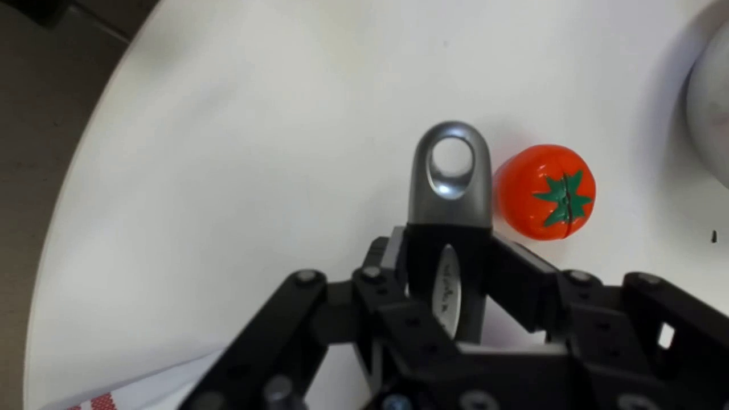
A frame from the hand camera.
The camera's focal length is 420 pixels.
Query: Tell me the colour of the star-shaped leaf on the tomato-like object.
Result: Green
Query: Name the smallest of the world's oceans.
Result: The Arctic Ocean
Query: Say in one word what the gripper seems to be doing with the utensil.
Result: Grasping
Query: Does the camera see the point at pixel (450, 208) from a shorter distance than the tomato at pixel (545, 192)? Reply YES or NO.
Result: YES
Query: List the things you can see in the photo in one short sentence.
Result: There is a utensil handle with a metal loop end, a tomato-shaped object, a patterned cloth, part of a rounded object, a table and a black gripper.
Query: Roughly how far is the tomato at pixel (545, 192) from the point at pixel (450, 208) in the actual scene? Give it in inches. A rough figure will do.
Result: Somewhere around 4in.
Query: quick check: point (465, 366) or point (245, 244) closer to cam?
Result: Point (465, 366) is the nearer one.
